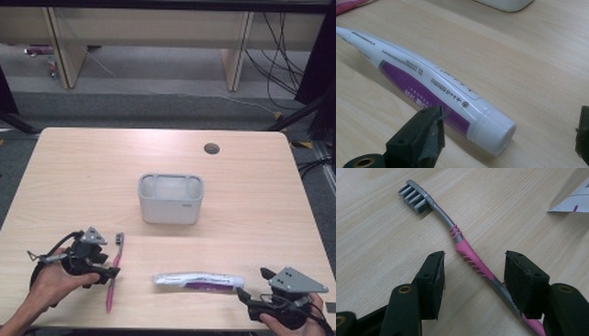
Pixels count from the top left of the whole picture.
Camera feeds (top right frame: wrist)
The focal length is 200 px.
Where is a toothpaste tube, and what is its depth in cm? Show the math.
Position in the image: (421, 84)
Edges: (409, 98), (433, 63)
Size in the image = √((433 − 409)² + (98 − 63)²) = 42 px
True size ≈ 3.6 cm
Distance = focal length × true size ÷ size in the image = 200 × 3.6 ÷ 42 = 17.1 cm
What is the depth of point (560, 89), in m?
0.185
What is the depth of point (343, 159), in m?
0.147
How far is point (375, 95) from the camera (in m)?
0.182
